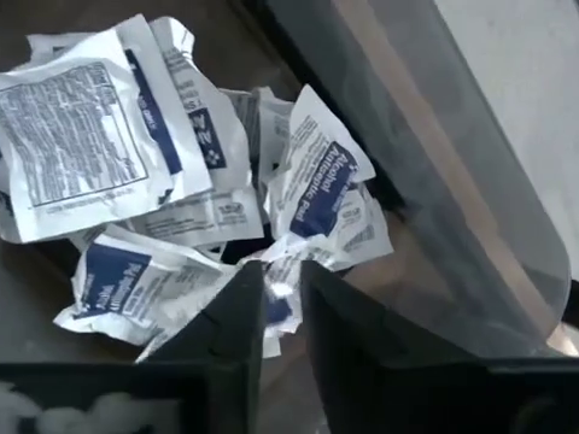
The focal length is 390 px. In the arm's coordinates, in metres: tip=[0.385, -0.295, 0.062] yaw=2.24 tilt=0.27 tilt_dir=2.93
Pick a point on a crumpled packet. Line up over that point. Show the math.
Crumpled packet: at (284, 276)
Where the gripper would land: (264, 251)
Error right in the image ≈ 0.008 m
Error up in the image ≈ -0.010 m
Image right, in the arm's axes = (cos(yaw), sin(yaw)) = (cos(2.24), sin(2.24)) = (-0.620, 0.784)
Image up, in the arm's axes = (-sin(yaw), cos(yaw)) = (-0.784, -0.620)
Move = error right × image right + error up × image up = 0.008 × (-0.620, 0.784) + (-0.010) × (-0.784, -0.620) = (0.003, 0.012) m
New position = tip + move = (0.385, -0.295) + (0.003, 0.012) = (0.388, -0.283) m
Length of the move = √(0.003² + 0.012²) = 0.012 m
Lined up already (within 0.02 m)? 0.012 < 0.02, so yes
